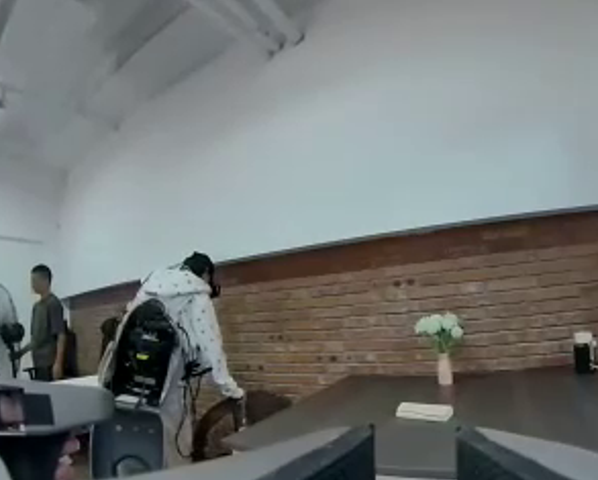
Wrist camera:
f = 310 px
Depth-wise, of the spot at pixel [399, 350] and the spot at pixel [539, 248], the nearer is the spot at pixel [539, 248].
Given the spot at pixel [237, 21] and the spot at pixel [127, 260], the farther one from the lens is the spot at pixel [127, 260].
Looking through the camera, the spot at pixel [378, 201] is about 4.4 ft away.
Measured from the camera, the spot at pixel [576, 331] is 2.8 ft away.
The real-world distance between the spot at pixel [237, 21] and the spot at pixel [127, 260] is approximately 6.5 ft.
